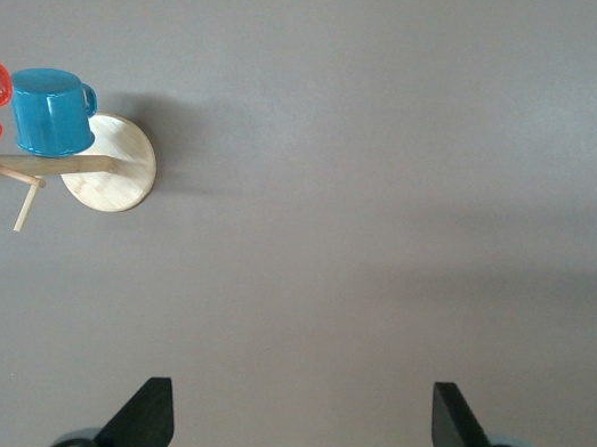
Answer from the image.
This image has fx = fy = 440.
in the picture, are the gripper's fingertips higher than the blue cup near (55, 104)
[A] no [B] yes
[A] no
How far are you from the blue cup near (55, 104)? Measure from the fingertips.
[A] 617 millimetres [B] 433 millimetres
[B] 433 millimetres
